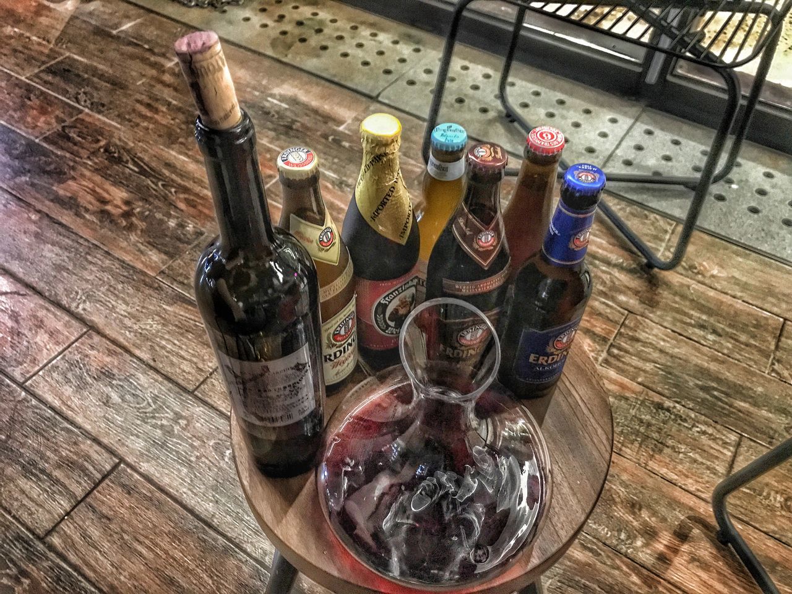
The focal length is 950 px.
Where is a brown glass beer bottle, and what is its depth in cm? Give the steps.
Location: (382, 244)
Endpoints: (379, 113), (382, 367)
Size in the image = √((382 - 379)² + (367 - 113)²) = 254 px
Actual size ≈ 18.3 cm
Depth = focal length × actual size / size in the image = 950 × 18.3 / 254 = 68.4 cm
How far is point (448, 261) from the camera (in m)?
0.666
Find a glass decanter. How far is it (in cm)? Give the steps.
Location: (435, 458)
Endpoints: (426, 584), (447, 299)
Size in the image = √((447 - 426)² + (584 - 299)²) = 286 px
Actual size ≈ 19.2 cm
Depth = focal length × actual size / size in the image = 950 × 19.2 / 286 = 63.8 cm
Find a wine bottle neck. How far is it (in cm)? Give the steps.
Location: (237, 186)
Endpoints: (223, 130), (254, 251)
Size in the image = √((254 - 223)² + (251 - 130)²) = 125 px
Actual size ≈ 7.0 cm
Depth = focal length × actual size / size in the image = 950 × 7.0 / 125 = 53.2 cm
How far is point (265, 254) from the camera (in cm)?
58.1
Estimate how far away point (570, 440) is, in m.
0.698
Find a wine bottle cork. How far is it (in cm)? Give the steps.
Location: (209, 79)
Endpoints: (192, 33), (226, 129)
Size in the image = √((226 - 192)² + (129 - 33)²) = 102 px
Actual size ≈ 5.0 cm
Depth = focal length × actual size / size in the image = 950 × 5.0 / 102 = 46.6 cm
